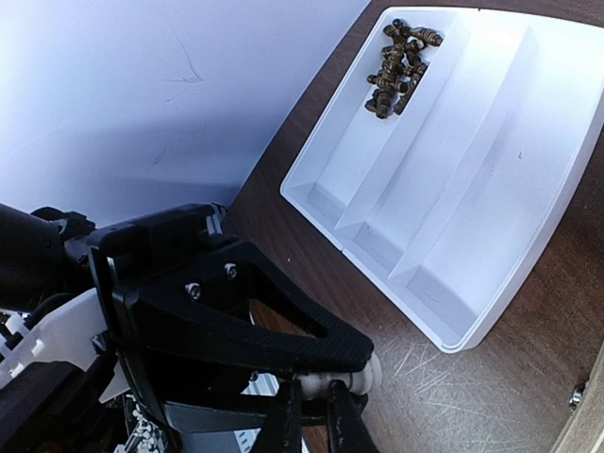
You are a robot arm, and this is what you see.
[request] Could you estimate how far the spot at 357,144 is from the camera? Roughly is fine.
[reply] 14 inches
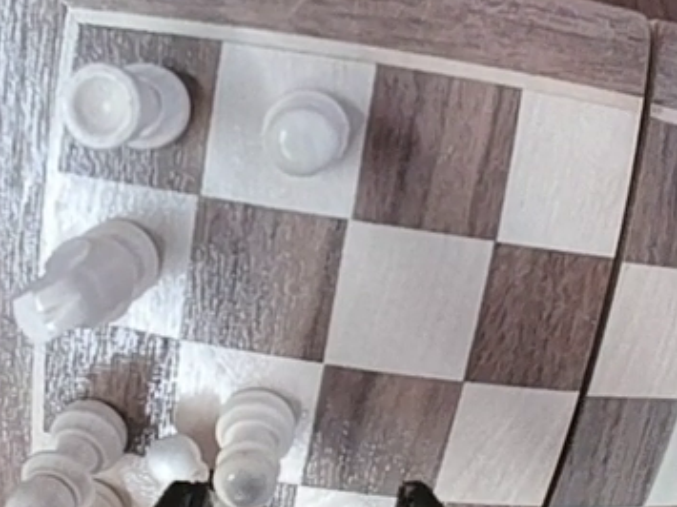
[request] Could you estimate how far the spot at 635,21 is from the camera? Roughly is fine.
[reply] 5 inches
